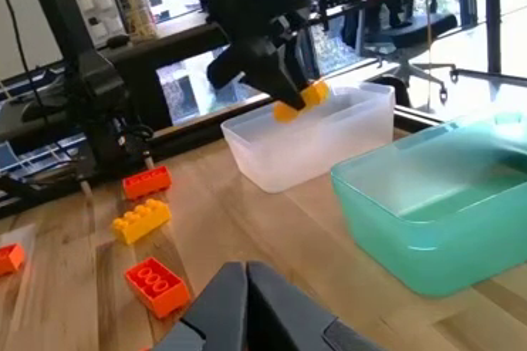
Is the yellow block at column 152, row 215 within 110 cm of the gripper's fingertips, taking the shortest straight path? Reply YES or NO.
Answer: YES
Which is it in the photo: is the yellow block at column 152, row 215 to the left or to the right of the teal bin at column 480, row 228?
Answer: left
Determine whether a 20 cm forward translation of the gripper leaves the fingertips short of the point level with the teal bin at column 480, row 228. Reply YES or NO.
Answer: NO
